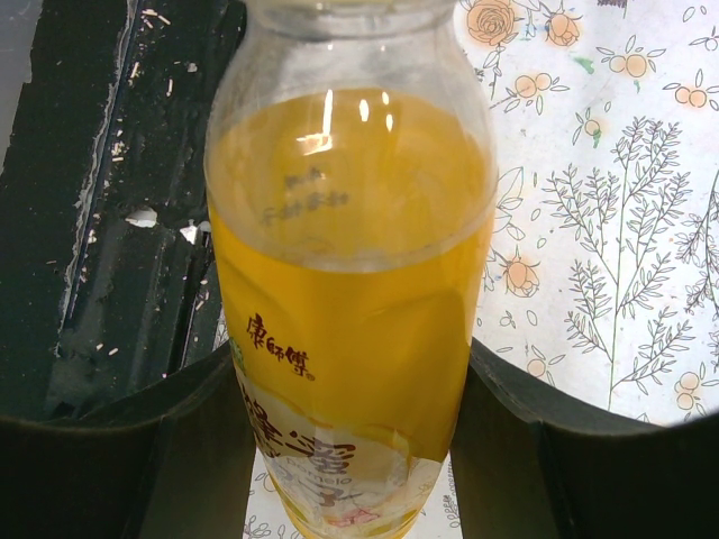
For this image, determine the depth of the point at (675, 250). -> 228 mm.
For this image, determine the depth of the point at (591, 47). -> 240 mm.
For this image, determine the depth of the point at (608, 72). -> 238 mm.
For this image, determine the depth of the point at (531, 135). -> 237 mm.
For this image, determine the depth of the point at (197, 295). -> 244 mm.
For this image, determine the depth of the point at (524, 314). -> 228 mm.
